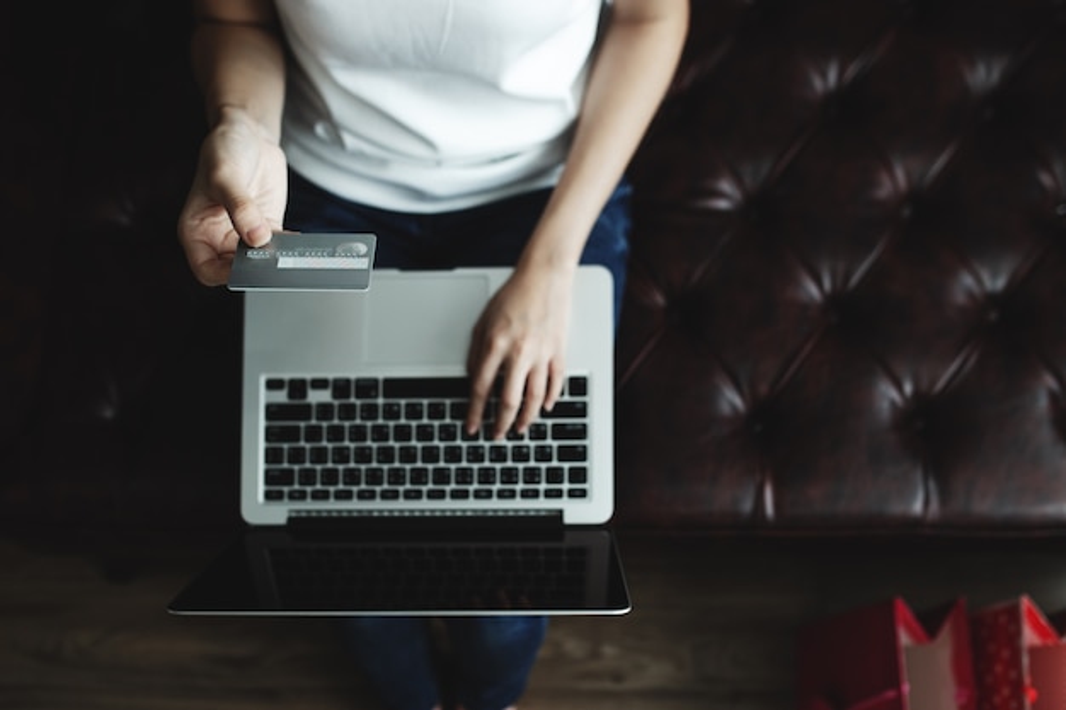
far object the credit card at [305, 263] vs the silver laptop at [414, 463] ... The silver laptop
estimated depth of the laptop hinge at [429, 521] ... 103.9 cm
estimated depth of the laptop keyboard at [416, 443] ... 103.6 cm
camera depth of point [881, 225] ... 113.3 cm
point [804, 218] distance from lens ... 113.7 cm
